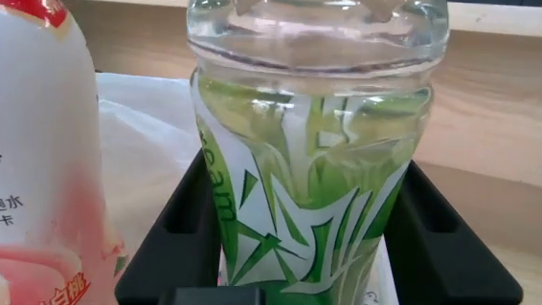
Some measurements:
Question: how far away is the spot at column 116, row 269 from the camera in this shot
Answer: 16.1 cm

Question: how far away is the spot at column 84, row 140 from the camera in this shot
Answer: 12.8 cm

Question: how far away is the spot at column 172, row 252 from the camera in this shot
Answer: 7.5 cm

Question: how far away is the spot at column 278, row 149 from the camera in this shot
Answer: 7.3 cm

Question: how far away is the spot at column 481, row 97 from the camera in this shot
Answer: 34.4 cm

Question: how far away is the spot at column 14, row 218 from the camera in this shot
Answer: 11.5 cm

